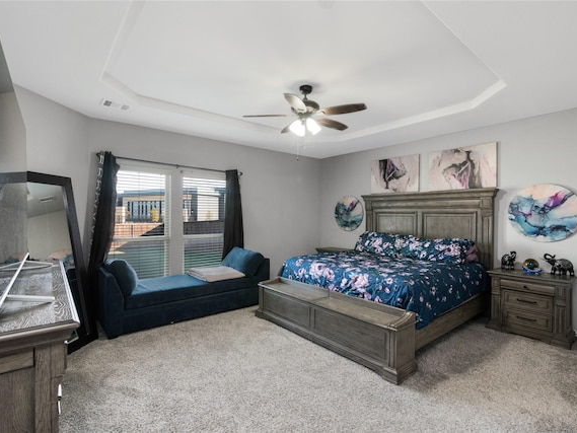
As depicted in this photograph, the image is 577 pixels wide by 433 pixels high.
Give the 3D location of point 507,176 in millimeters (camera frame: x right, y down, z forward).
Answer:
(2762, -499, 3908)

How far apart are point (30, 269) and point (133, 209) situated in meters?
2.32

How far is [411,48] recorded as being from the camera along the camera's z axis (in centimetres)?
238

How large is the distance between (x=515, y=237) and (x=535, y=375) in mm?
1823

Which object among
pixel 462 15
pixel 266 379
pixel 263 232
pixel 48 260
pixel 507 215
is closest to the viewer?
pixel 462 15

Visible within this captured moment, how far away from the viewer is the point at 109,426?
6.34 feet

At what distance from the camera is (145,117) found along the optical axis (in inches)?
150

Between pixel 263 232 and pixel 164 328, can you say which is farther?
pixel 263 232

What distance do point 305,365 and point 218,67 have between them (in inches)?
107

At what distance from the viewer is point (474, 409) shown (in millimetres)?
2099

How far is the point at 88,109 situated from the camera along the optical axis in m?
3.50

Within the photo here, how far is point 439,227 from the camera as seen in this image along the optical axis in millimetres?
4513

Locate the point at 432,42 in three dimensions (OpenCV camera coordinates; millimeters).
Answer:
(1064, -1289, 2294)

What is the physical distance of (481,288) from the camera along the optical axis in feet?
12.4

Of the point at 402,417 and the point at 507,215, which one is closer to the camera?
the point at 402,417

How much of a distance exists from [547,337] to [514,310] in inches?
13.6

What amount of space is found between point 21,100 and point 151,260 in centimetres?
230

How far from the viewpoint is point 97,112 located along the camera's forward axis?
11.8ft

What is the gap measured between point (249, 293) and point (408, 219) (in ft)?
8.81

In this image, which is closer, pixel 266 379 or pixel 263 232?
pixel 266 379

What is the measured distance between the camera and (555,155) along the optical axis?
3.54 m

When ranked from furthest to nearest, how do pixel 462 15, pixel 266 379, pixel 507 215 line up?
pixel 507 215, pixel 266 379, pixel 462 15

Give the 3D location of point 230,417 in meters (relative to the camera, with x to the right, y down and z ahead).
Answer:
(-0.38, 1.31, 2.03)
